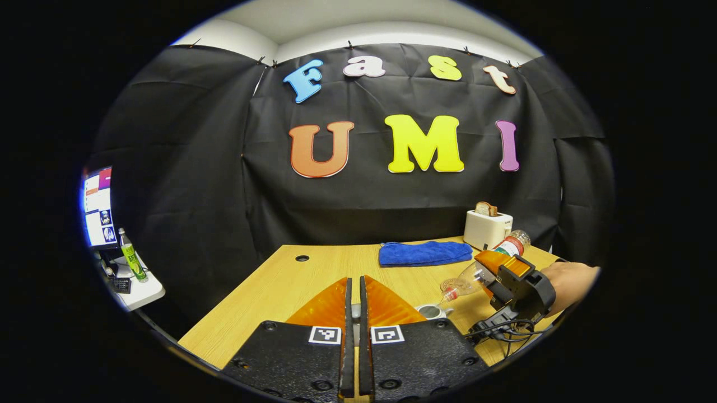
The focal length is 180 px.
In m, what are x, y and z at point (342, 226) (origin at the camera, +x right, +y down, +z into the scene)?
(-0.060, 0.110, 0.739)

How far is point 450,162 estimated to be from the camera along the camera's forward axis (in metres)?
0.671

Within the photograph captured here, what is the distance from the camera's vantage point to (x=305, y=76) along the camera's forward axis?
731 mm

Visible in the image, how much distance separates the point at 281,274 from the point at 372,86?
97.5 centimetres

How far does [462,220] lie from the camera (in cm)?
70.3

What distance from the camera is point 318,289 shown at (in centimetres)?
41.3

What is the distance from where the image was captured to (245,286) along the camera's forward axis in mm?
371

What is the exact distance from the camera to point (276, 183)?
729 mm

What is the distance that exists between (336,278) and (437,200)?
518mm

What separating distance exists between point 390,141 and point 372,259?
536 mm

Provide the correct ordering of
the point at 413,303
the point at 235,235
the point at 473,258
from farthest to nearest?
the point at 235,235
the point at 473,258
the point at 413,303

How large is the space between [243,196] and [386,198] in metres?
0.639

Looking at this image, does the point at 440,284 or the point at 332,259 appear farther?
the point at 332,259

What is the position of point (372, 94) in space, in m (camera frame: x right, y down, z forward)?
(0.073, -0.591, 0.700)

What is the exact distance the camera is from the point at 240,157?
682 millimetres

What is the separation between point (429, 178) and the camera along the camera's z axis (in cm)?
68.9

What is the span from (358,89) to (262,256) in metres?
1.042

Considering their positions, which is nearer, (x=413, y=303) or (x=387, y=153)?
(x=413, y=303)

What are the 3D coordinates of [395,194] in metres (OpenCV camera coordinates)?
(0.156, -0.042, 0.703)

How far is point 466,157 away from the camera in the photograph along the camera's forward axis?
664mm

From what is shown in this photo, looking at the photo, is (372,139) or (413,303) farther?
(372,139)

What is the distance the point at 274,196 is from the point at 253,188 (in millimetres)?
120

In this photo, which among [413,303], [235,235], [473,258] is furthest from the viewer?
[235,235]
